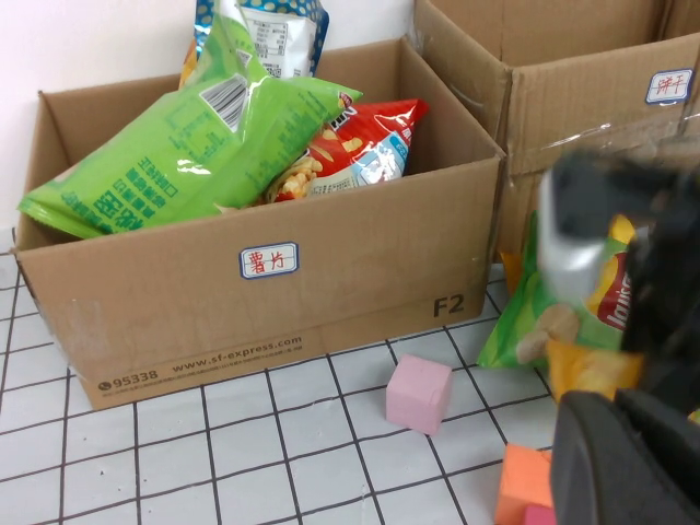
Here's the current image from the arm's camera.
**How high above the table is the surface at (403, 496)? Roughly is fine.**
It's 0 centimetres up.

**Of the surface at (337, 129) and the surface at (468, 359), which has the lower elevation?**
The surface at (468, 359) is lower.

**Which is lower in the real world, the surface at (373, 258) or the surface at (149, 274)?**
The surface at (373, 258) is lower.

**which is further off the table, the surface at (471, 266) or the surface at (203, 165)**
The surface at (203, 165) is higher.

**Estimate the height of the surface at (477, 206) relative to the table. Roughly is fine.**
Its height is 12 centimetres.

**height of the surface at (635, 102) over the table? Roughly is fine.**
Its height is 14 centimetres.

